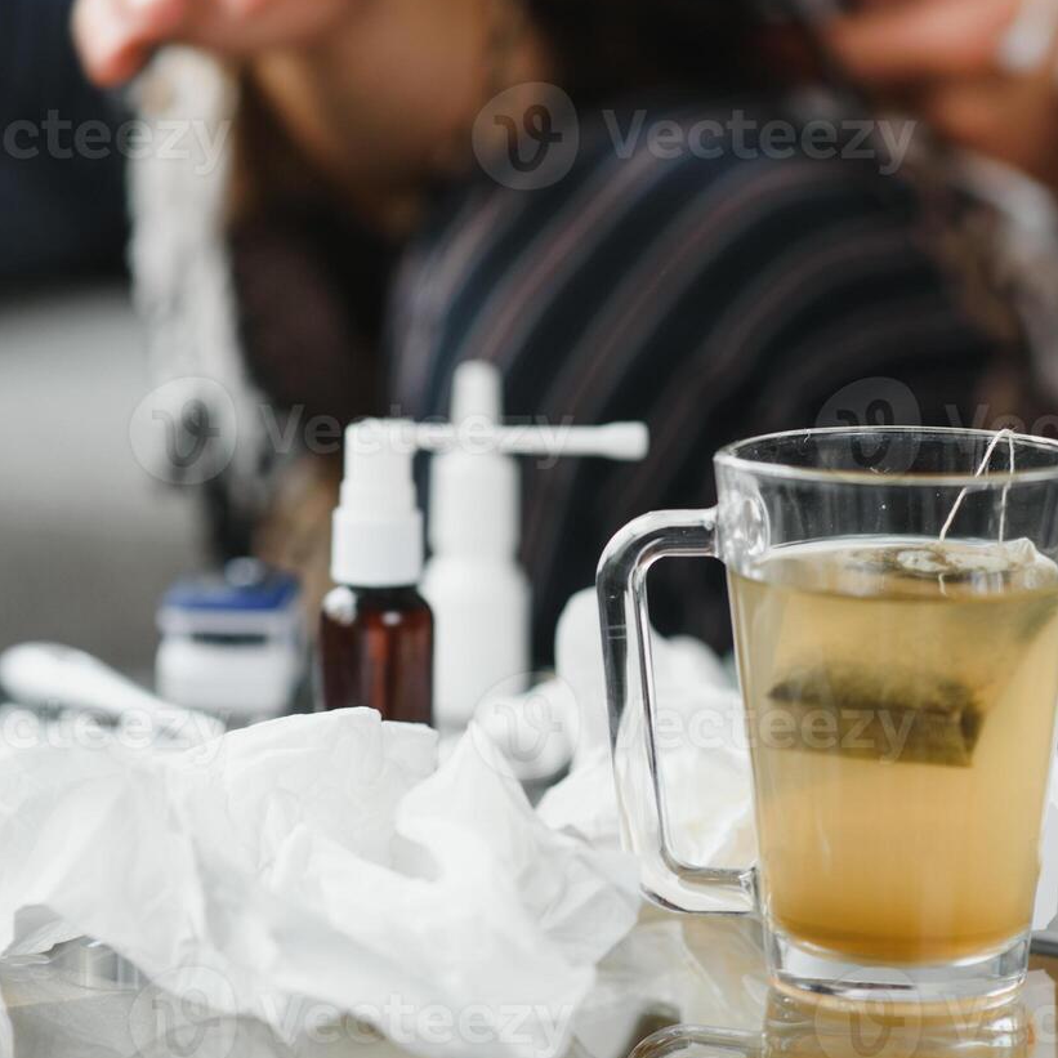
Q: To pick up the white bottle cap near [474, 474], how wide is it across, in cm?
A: 2.3 centimetres
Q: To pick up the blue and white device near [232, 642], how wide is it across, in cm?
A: 4.1 centimetres
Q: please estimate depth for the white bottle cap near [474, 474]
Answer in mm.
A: 759 millimetres
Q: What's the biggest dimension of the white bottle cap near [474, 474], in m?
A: 0.050 metres
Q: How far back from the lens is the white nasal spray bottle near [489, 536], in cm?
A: 76.2 centimetres
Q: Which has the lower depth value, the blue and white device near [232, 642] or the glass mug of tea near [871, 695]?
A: The glass mug of tea
